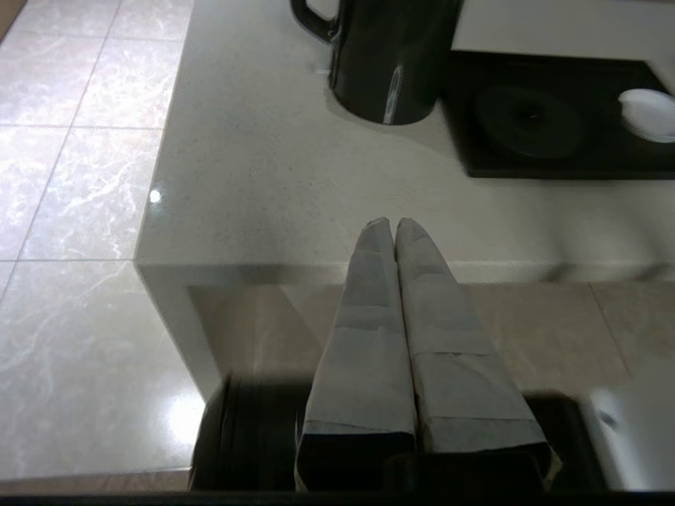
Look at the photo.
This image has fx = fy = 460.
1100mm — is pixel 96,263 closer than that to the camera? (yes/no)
no
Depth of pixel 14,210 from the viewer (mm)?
1507mm
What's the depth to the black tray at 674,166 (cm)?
56.0cm
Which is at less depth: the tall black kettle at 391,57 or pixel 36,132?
the tall black kettle at 391,57
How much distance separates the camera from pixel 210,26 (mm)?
659mm
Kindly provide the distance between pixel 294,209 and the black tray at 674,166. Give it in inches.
18.9in
